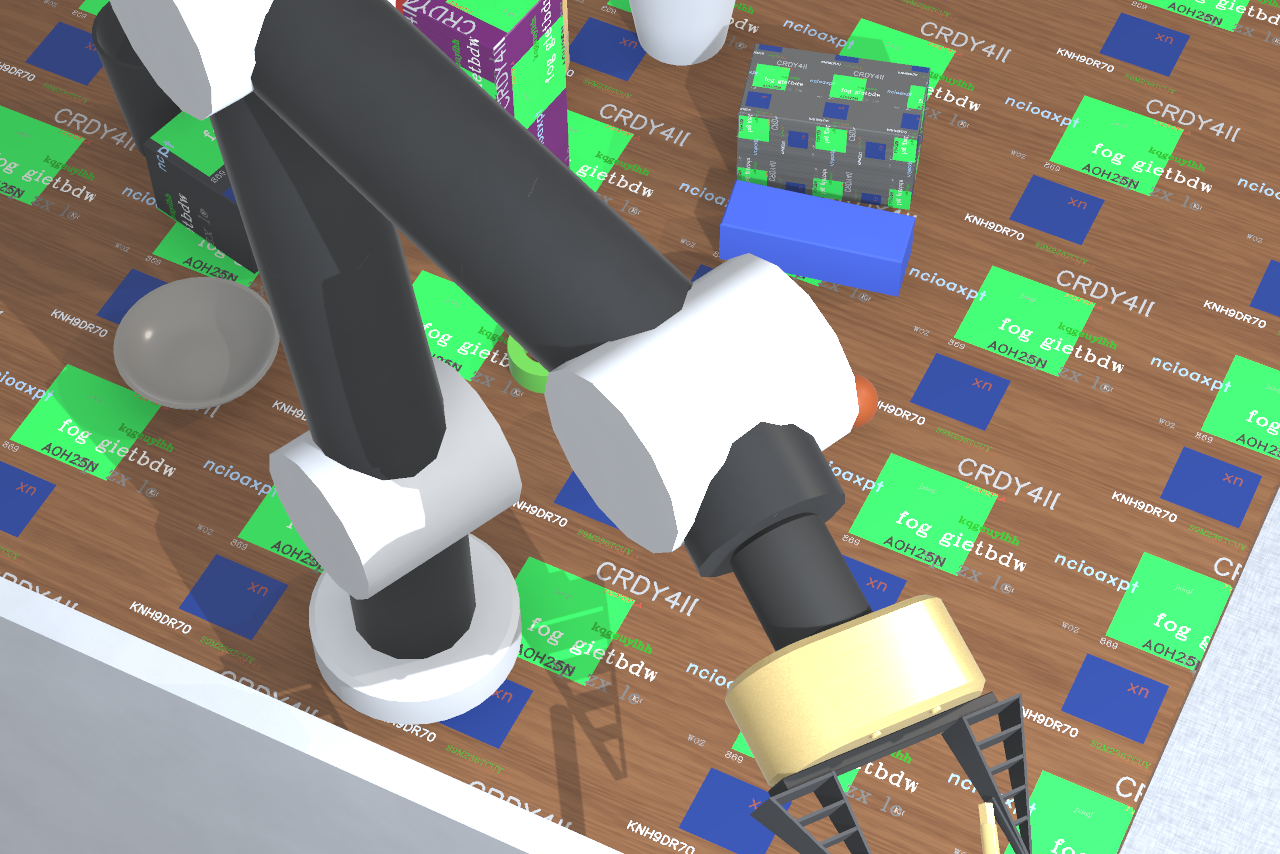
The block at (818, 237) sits 1.82m from the camera.
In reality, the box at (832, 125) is 0.12m wide.
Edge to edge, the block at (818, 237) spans 0.05m.
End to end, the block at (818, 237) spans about 0.13m.
